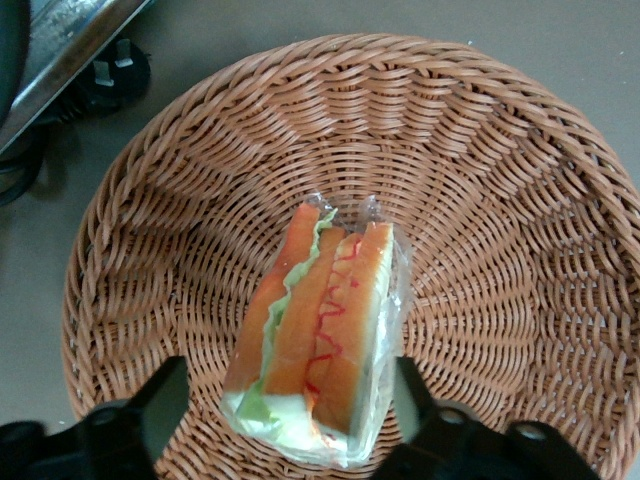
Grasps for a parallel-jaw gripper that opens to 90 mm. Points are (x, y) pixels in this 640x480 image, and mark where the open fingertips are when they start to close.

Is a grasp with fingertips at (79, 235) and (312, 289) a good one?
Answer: No

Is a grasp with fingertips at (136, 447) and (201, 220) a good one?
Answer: No

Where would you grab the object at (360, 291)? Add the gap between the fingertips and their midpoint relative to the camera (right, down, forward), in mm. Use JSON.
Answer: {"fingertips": [[188, 354], [422, 380]], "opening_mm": 83, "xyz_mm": [-6, 43, 136]}

